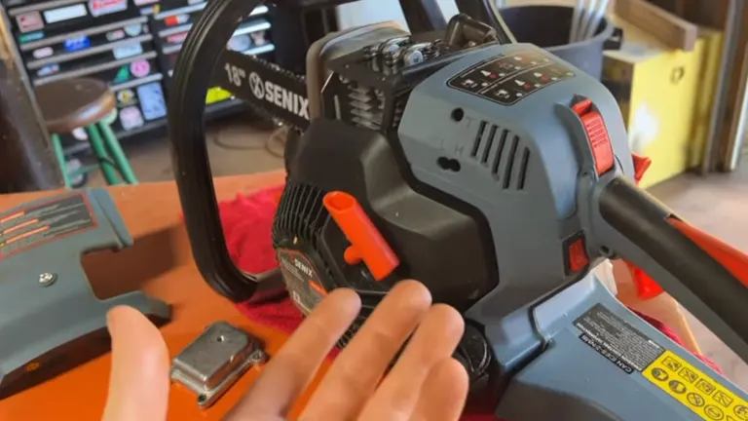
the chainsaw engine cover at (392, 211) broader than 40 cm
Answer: No
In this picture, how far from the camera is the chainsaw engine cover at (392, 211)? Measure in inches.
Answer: Looks like 33.0 in.
